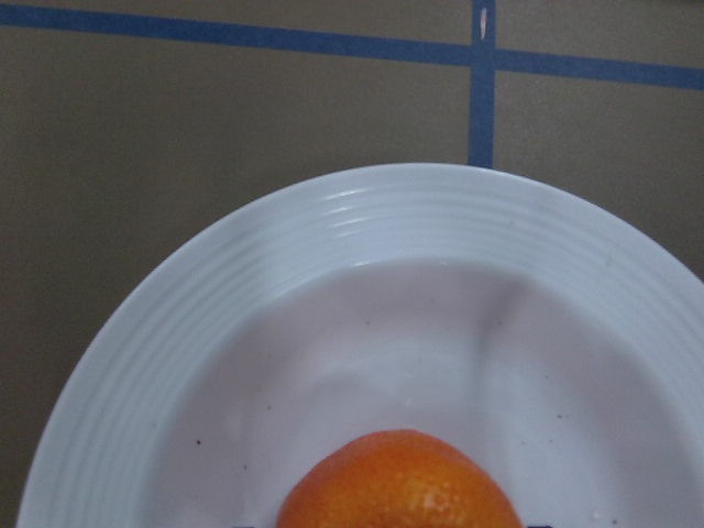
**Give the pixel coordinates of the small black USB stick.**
Not found

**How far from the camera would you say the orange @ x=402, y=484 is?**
13.4 cm

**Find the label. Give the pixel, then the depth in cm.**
Not found

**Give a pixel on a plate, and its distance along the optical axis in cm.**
x=364, y=230, 15.8 cm

